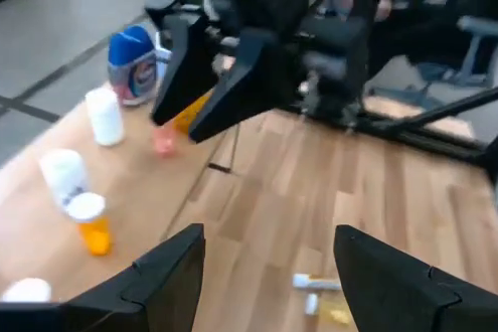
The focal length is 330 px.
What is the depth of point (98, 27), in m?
2.593
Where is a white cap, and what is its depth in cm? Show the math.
Pixel: (87, 206)
Endpoints: (74, 219), (99, 195)
Size in the image = sqrt((99 - 74)**2 + (219 - 195)**2) = 35 px
Physical size ~ 2.6 cm
Depth = focal length * physical size / size in the image = 330 * 2.6 / 35 = 24.5 cm
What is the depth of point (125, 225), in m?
0.321
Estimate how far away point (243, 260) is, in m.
0.480
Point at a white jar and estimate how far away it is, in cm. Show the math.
Pixel: (102, 102)
Endpoints: (99, 89), (112, 145)
Size in the image = sqrt((112 - 99)**2 + (145 - 89)**2) = 57 px
Physical size ~ 6.5 cm
Depth = focal length * physical size / size in the image = 330 * 6.5 / 57 = 37.6 cm
